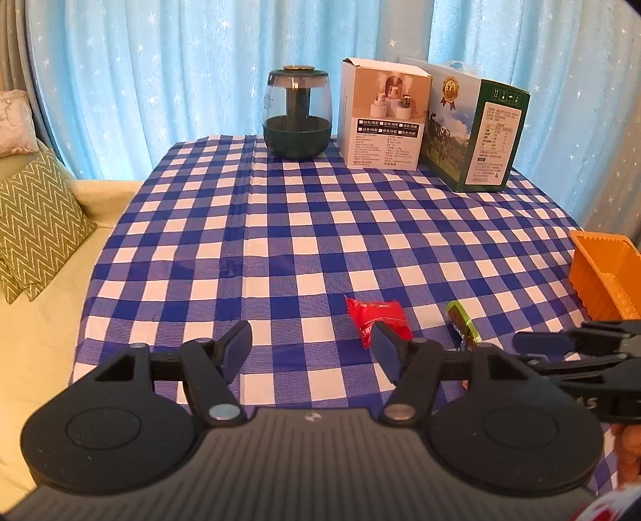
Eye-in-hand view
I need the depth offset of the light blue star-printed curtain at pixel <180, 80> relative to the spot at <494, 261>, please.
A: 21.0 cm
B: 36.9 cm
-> B
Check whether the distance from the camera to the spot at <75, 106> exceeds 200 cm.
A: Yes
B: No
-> B
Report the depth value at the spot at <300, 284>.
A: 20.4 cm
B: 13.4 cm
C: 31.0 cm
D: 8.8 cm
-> C
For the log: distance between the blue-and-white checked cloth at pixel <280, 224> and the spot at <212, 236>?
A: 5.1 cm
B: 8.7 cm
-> B
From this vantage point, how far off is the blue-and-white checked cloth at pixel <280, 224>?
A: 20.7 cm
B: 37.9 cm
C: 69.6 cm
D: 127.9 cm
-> B
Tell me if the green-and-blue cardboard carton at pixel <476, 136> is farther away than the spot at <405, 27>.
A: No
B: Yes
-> A
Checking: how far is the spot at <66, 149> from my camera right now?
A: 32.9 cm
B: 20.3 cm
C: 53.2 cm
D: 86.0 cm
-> D
